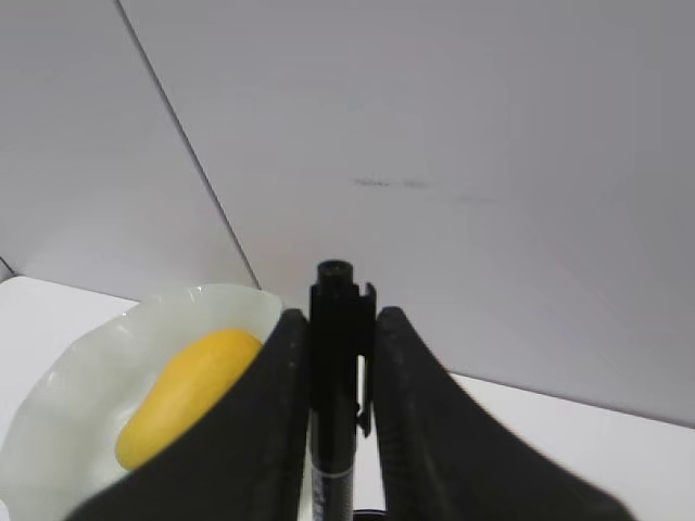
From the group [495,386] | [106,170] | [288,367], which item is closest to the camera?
[288,367]

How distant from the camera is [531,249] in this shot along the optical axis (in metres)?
0.276

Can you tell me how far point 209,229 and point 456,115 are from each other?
0.730ft

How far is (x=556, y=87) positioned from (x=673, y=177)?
0.200 ft

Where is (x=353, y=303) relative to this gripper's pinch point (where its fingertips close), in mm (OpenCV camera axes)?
(2, -13, -14)

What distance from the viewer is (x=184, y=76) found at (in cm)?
30.4

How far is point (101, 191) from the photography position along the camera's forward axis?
0.430 m

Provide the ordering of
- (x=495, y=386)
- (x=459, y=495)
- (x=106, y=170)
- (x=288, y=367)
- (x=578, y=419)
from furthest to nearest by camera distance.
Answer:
1. (x=106, y=170)
2. (x=495, y=386)
3. (x=578, y=419)
4. (x=288, y=367)
5. (x=459, y=495)

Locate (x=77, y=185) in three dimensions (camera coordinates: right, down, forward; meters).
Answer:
(-0.223, -0.046, 0.441)

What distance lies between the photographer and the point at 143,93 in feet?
1.081

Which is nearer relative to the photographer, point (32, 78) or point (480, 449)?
point (480, 449)

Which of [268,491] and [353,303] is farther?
[353,303]

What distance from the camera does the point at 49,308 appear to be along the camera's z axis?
1.844ft

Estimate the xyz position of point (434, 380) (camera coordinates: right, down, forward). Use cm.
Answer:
(1.4, 2.3, 8.7)

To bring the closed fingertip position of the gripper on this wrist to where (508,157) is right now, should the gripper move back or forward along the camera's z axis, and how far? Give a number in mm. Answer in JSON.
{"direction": "forward", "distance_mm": 127}

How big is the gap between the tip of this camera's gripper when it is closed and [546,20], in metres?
0.155

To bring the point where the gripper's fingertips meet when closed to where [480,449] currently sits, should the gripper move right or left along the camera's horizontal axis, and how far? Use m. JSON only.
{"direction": "right", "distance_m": 0.018}

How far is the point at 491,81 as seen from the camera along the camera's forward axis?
22.7cm

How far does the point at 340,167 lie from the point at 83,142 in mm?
216

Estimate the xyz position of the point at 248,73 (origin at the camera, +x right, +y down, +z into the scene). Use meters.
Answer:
(-0.053, -0.089, 0.282)

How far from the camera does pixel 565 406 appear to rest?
333 millimetres

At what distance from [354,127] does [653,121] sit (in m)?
0.133

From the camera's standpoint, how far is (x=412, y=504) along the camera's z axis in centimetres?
7.1

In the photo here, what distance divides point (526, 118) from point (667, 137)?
54 mm

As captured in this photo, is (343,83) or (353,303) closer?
(353,303)

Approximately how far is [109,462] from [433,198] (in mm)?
302

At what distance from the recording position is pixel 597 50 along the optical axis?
0.662 ft
